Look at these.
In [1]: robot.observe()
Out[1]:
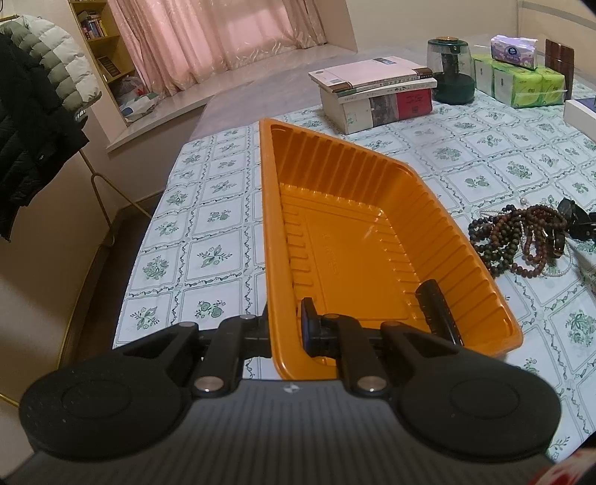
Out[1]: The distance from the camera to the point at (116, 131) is 1.359 meters.
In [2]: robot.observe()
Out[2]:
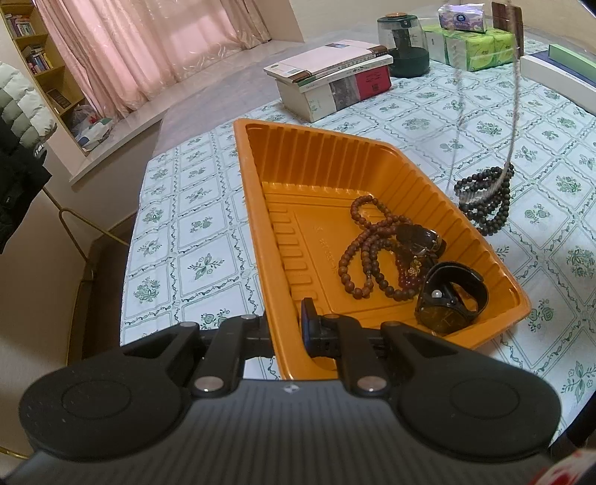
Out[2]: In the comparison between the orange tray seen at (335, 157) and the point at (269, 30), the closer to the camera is the orange tray seen at (335, 157).
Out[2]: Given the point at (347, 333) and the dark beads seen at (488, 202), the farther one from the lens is the dark beads seen at (488, 202).
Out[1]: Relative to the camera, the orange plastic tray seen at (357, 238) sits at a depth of 0.285 meters.
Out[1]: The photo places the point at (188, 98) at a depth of 1.392 meters.
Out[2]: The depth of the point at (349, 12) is 1.077 meters.
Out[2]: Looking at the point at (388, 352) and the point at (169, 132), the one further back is the point at (169, 132).
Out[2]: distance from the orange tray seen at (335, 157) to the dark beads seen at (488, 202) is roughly 0.191 meters
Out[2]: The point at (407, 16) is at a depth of 0.451 meters.
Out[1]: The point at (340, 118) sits 0.524 meters from the camera.
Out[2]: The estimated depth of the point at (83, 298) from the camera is 1.116 meters.
